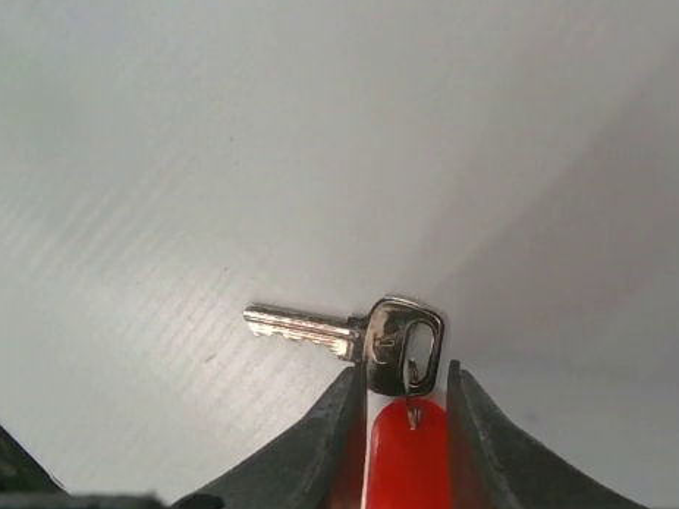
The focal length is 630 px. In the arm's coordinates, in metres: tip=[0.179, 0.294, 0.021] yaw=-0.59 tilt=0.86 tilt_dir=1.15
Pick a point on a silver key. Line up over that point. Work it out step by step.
Silver key: at (368, 341)
Where the gripper would land: (414, 375)
Error right in the picture ≈ -0.012 m
Error up in the picture ≈ 0.009 m
Picture right, in the arm's axes = (cos(yaw), sin(yaw)) = (cos(-0.59), sin(-0.59)) = (0.831, -0.556)
Picture up, in the arm's axes = (-sin(yaw), cos(yaw)) = (0.556, 0.831)
Move = error right · picture right + error up · picture up = -0.012 · (0.831, -0.556) + 0.009 · (0.556, 0.831) = (-0.005, 0.014) m
Goal = tip + move = (0.179, 0.294) + (-0.005, 0.014) = (0.174, 0.308) m
Length of the move = √((-0.005)² + 0.014²) = 0.015 m
Lined up before moving (within 0.02 m)? 0.015 < 0.02, so yes
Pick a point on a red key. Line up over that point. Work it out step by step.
Red key: at (408, 467)
Where the gripper would land: (414, 375)
Error right in the picture ≈ -0.001 m
Error up in the picture ≈ -0.022 m
Picture right, in the arm's axes = (cos(yaw), sin(yaw)) = (cos(-0.59), sin(-0.59)) = (0.831, -0.556)
Picture up, in the arm's axes = (-sin(yaw), cos(yaw)) = (0.556, 0.831)
Move = error right · picture right + error up · picture up = -0.001 · (0.831, -0.556) + (-0.022) · (0.556, 0.831) = (-0.013, -0.018) m
Goal = tip + move = (0.179, 0.294) + (-0.013, -0.018) = (0.166, 0.276) m
Length of the move = √((-0.013)² + (-0.018)²) = 0.022 m
Lined up before moving (within 0.02 m)? 0.022 ≥ 0.02, so no
